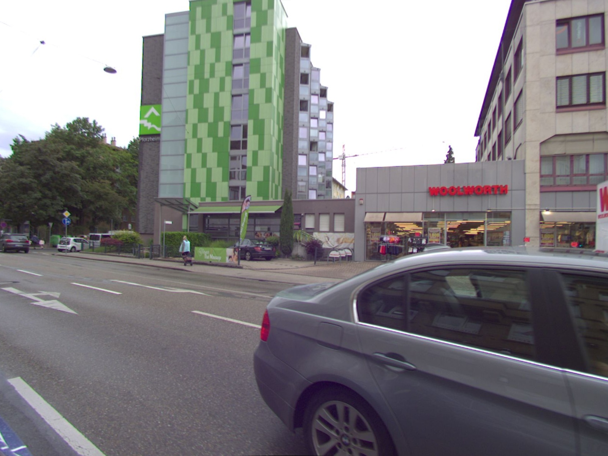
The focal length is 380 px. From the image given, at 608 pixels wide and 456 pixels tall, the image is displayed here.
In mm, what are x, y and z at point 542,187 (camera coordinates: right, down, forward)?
(12531, -2091, 20495)

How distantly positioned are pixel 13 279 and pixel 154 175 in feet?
85.0

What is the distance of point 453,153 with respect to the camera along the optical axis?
220 feet

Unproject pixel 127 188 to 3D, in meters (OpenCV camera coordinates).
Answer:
(-30.20, -6.49, 63.30)

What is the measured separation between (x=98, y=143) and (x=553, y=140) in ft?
206

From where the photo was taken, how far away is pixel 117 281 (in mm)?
12035

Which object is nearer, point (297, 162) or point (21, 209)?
point (297, 162)

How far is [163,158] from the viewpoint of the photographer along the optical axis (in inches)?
1353

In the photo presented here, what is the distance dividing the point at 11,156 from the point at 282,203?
1938 inches

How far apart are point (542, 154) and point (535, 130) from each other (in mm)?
1264

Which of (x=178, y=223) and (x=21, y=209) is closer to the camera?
(x=178, y=223)

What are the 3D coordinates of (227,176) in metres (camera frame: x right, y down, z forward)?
(-6.70, -4.35, 32.69)

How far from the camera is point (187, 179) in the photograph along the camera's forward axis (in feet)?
110

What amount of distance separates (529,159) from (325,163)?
94.4ft

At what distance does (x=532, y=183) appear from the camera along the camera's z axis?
808 inches

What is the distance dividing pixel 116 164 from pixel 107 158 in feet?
8.03

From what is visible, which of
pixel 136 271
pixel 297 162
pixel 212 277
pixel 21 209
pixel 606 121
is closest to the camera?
pixel 212 277

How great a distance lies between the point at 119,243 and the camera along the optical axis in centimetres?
3280

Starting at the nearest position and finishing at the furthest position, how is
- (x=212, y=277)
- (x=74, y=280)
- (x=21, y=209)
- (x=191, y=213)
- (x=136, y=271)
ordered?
(x=74, y=280) < (x=212, y=277) < (x=136, y=271) < (x=191, y=213) < (x=21, y=209)

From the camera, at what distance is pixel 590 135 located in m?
19.9

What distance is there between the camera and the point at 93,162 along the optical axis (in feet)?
190

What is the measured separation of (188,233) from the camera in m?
28.5

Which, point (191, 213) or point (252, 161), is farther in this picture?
point (252, 161)
